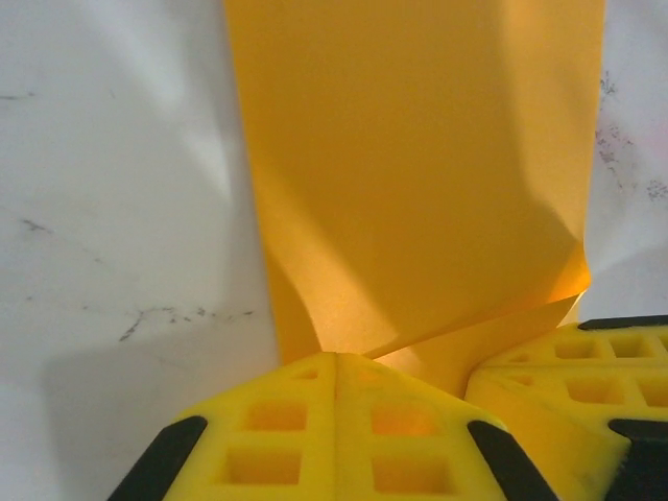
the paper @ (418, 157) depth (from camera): 90mm
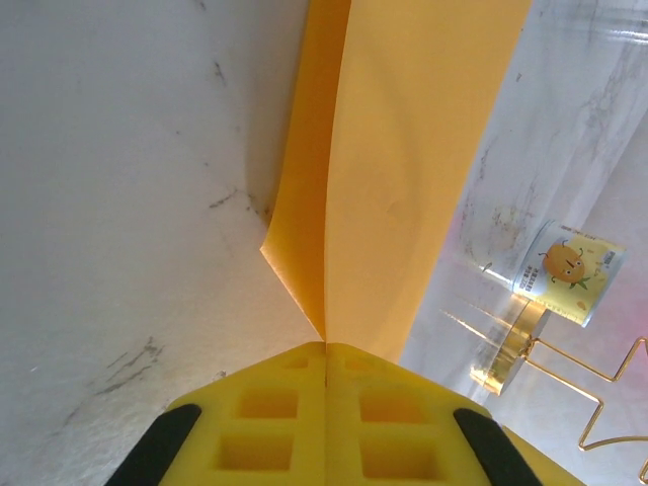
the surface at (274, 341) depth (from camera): 109mm
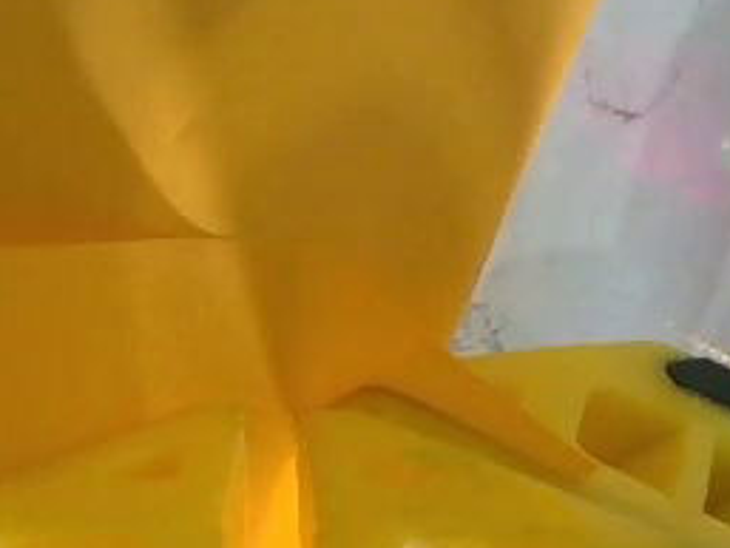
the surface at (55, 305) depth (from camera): 82mm
